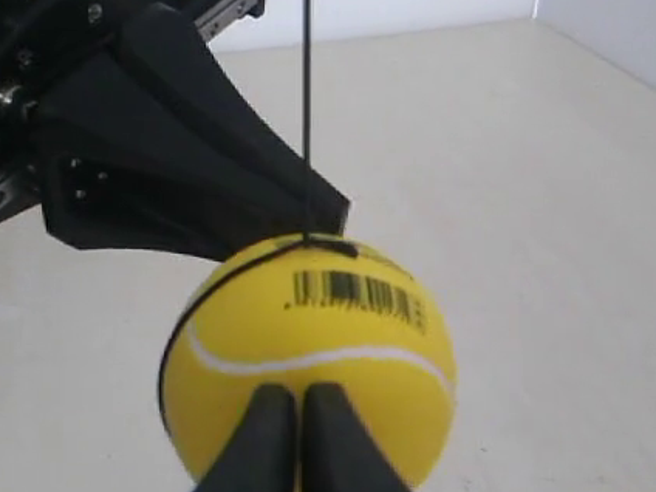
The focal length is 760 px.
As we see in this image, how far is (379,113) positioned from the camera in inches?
27.77

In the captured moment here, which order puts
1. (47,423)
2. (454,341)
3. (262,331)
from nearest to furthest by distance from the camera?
(262,331) → (47,423) → (454,341)

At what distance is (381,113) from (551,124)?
0.152 m

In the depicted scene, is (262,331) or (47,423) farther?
(47,423)

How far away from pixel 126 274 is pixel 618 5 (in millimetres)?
563

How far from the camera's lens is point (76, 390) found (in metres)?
0.414

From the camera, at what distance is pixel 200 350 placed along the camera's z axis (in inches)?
4.75

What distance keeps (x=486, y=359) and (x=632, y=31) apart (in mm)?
473

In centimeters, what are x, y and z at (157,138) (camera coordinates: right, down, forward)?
(-3.9, -2.4, 17.1)

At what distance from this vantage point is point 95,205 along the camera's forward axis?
0.197 m

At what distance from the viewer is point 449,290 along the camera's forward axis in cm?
48.8

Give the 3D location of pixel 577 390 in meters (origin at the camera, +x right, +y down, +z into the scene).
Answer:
(0.134, 0.077, 0.416)

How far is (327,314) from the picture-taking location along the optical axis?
0.119 meters

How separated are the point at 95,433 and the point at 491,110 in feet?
1.566

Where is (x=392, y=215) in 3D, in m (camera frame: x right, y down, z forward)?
(0.047, -0.022, 0.560)

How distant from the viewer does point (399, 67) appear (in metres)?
0.804

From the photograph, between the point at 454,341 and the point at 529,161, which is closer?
the point at 454,341

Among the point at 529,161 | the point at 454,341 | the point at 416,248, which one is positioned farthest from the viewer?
the point at 529,161

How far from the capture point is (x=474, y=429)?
0.393m

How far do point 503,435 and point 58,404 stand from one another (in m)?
0.233

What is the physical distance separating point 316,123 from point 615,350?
347mm

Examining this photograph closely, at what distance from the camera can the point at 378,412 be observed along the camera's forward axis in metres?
0.120

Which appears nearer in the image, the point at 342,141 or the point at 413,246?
the point at 413,246
